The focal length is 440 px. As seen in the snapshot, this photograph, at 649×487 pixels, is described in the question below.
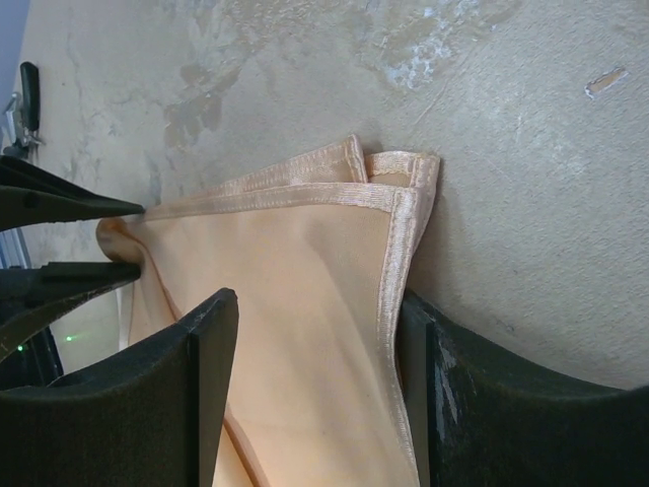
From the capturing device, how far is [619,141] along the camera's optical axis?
11.2cm

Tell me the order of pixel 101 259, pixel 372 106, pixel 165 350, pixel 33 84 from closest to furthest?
1. pixel 165 350
2. pixel 372 106
3. pixel 101 259
4. pixel 33 84

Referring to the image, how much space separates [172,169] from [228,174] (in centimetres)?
5.5

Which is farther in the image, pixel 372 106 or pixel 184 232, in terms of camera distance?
pixel 184 232

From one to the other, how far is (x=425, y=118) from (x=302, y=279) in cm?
8.1

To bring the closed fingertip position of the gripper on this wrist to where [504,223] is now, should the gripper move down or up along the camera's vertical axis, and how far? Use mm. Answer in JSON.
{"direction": "up", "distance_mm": 24}

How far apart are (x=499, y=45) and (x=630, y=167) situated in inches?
1.99

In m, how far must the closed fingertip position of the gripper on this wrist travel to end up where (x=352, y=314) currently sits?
0.03

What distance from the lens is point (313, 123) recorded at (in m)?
0.18

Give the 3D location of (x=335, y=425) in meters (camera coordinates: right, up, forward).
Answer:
(0.004, -0.075, 0.180)

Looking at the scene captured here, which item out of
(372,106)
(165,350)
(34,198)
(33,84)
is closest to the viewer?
(165,350)

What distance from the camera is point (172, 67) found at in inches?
9.83

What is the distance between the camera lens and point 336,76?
171mm

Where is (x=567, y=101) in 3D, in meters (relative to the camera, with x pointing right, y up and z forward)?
(0.065, 0.038, 0.119)

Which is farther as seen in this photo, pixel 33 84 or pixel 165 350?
pixel 33 84

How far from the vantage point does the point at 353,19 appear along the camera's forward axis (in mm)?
164

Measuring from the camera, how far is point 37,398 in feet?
0.14

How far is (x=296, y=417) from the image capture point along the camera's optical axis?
0.639 ft

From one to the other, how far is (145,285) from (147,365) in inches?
8.51

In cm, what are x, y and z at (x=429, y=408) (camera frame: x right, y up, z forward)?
(2.5, -3.9, 10.3)

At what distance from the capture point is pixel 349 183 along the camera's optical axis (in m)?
0.17

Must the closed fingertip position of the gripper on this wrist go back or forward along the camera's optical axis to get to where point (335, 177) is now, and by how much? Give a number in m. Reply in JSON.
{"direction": "forward", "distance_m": 0.022}

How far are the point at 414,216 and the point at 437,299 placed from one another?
0.03m

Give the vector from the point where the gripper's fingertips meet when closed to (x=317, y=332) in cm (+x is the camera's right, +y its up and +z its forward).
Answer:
(0.0, -1.9, 3.4)

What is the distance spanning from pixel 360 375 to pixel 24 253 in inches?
18.01

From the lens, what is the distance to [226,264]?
0.22m

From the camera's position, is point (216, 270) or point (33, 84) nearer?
point (216, 270)
